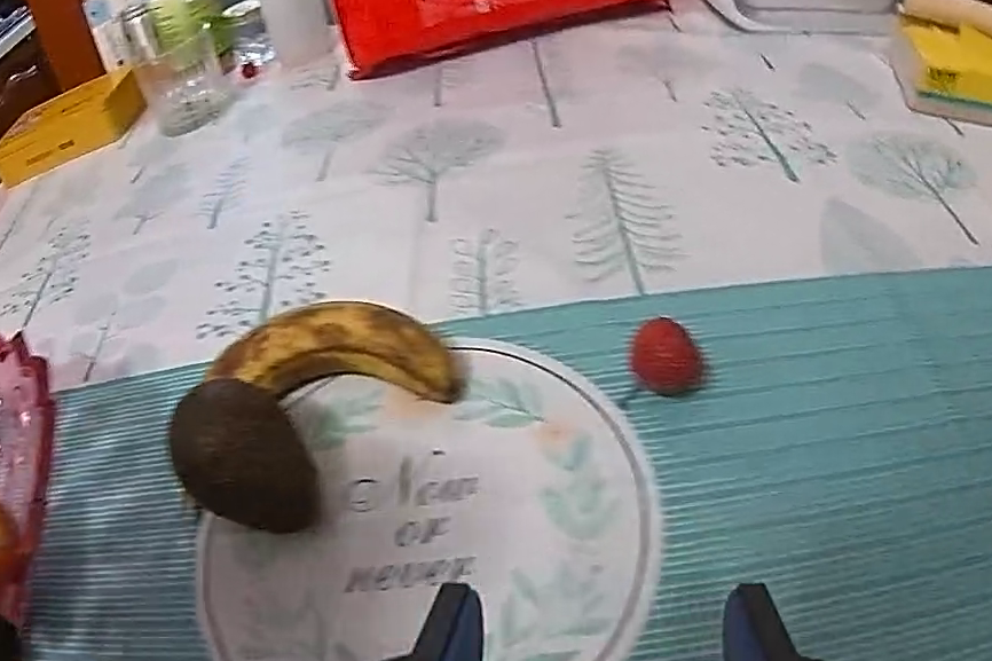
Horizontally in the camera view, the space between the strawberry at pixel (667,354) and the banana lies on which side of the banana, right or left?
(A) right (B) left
A
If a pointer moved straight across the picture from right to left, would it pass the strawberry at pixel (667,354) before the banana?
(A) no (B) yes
B
